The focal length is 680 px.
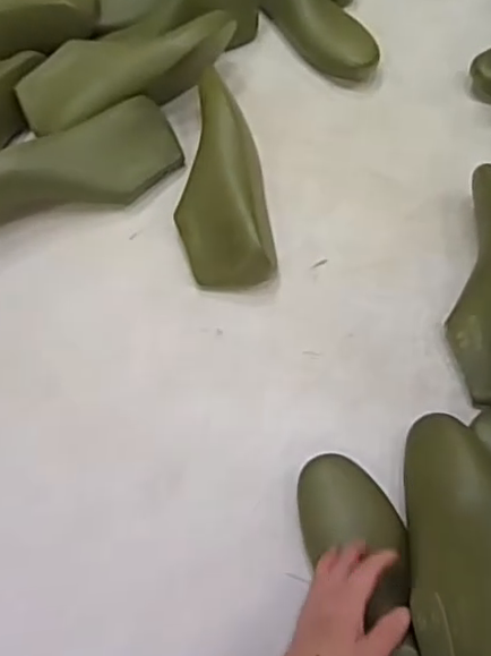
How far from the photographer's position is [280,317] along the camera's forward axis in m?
0.721

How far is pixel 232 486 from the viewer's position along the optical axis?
648 millimetres

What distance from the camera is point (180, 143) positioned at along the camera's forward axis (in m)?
0.817

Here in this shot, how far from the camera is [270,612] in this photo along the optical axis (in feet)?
1.914

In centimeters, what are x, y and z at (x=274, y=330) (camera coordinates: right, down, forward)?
(3.2, 0.2, 71.7)

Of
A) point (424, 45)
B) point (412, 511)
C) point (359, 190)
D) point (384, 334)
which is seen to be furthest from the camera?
point (424, 45)

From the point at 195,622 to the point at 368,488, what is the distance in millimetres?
188

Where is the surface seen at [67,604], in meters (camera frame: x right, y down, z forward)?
(-0.151, 0.237, 0.602)

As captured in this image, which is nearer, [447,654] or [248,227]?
[447,654]

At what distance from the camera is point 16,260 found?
78.1 centimetres

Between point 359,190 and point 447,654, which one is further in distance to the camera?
point 359,190

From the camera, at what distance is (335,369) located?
69.2cm

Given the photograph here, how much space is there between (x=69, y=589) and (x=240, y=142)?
476mm

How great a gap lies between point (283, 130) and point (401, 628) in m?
0.579

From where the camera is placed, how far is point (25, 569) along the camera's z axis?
616 millimetres

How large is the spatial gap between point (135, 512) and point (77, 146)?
38.0cm

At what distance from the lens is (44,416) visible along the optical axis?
2.243 ft

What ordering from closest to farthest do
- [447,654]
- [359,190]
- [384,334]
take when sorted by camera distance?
[447,654], [384,334], [359,190]

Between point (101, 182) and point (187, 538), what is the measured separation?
37.8 centimetres

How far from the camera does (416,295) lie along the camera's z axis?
27.95 inches

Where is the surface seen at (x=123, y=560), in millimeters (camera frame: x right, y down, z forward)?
(-106, 207, 619)

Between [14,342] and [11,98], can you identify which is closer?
[14,342]

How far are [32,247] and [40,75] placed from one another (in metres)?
0.191
